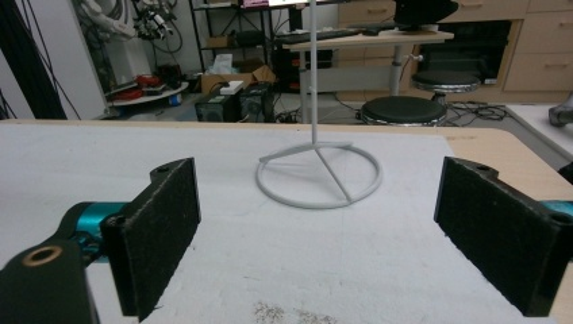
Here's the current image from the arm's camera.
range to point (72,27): 2133 mm
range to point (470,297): 192 mm
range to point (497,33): 2116 mm
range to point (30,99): 1204 mm
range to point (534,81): 2168 mm
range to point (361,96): 2545 mm
